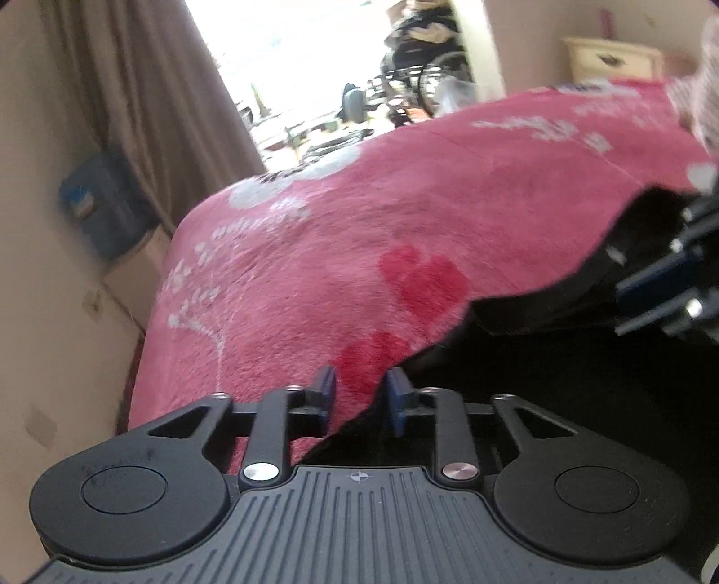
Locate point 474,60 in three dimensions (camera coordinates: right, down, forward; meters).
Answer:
(0.588, -1.221, 1.361)

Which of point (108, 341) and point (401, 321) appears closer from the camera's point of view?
point (401, 321)

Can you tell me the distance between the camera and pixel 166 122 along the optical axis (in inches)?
40.18

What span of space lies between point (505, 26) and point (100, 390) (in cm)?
217.3

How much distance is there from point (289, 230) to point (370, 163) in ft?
0.467

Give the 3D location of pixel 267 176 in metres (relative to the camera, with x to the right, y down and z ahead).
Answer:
(-0.135, -0.175, 0.458)

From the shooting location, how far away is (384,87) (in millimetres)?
1735

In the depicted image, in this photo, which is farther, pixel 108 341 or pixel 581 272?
pixel 108 341

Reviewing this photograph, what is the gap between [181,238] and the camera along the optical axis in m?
0.416

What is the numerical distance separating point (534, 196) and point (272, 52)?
9.333 ft

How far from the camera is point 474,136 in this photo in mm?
373

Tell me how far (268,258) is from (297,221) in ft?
0.173

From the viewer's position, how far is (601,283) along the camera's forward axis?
164 millimetres

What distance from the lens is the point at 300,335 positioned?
0.213m

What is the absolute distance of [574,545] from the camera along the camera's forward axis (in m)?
0.035

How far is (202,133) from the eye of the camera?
1.075 meters

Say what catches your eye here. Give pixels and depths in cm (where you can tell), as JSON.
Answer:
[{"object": "cream nightstand", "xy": [607, 59]}, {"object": "pink blanket", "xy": [360, 234], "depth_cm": 28.0}, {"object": "black garment", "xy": [562, 382]}, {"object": "brown curtain", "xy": [148, 103], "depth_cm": 94.3}, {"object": "wheelchair", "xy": [423, 68], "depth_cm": 155.4}]
